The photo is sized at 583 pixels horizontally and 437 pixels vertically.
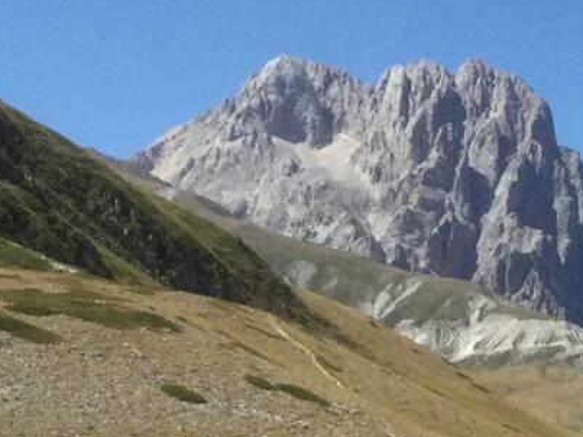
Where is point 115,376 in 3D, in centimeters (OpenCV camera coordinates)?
(-1035, 936, 6642)

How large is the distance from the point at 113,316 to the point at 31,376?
15613 mm

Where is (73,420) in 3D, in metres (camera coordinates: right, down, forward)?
(-11.24, 10.45, 58.37)

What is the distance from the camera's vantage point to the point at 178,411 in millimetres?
64673

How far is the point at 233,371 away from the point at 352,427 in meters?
8.88

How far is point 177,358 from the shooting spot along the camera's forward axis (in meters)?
73.9

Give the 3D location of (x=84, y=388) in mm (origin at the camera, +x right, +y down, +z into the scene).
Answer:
(-11525, 9535, 63147)

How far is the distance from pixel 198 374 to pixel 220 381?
4.83 feet

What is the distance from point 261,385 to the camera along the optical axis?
74.0 m

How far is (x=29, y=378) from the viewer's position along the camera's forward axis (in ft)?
204

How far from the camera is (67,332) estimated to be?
71.5 metres

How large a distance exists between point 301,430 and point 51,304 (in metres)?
20.2

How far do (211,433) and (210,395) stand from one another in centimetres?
624

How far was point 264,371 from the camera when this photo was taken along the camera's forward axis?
7886 centimetres

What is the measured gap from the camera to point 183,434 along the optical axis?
6154 centimetres

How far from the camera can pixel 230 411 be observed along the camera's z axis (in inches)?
2650

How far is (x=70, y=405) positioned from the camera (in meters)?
60.0
